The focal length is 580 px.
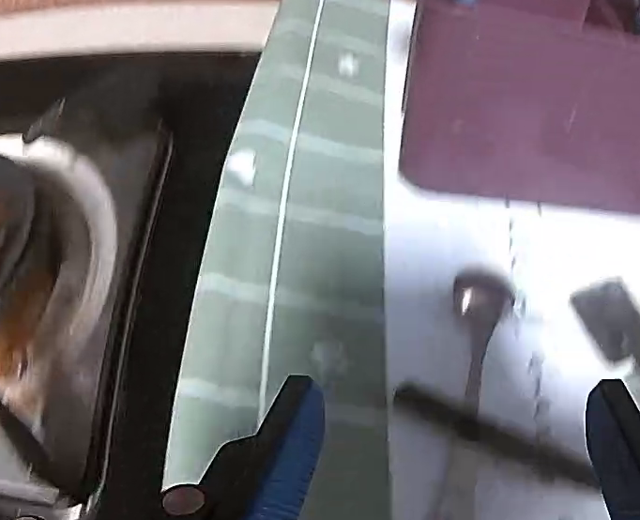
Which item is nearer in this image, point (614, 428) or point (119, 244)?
point (614, 428)

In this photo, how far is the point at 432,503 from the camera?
19.6 cm

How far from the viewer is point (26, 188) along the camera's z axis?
0.785 feet

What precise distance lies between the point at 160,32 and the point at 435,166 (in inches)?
9.17

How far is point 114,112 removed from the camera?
26.6cm

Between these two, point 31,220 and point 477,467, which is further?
point 31,220

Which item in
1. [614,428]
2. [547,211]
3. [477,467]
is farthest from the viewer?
[547,211]

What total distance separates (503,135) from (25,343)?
23.4cm

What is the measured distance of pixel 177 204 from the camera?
27.6 cm

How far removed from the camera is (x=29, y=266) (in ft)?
0.736

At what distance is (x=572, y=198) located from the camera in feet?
0.900

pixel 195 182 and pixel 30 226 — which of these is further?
pixel 195 182

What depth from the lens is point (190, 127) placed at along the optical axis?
0.309 meters

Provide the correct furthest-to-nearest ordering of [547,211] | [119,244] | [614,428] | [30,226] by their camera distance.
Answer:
[547,211] > [119,244] > [30,226] > [614,428]

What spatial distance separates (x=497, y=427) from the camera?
8.47 inches

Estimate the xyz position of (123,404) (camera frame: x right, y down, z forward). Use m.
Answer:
(-0.080, 0.056, 0.215)

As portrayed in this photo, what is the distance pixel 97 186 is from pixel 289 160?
100 millimetres

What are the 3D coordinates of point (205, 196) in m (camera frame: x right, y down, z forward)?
(-0.057, -0.030, 0.278)

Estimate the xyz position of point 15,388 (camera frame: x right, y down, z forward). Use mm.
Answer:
(-131, 53, 216)

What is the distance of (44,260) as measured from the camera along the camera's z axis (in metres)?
0.237

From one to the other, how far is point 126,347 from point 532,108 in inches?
7.97

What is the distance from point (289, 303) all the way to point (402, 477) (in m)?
0.083

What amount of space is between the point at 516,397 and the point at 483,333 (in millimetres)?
33
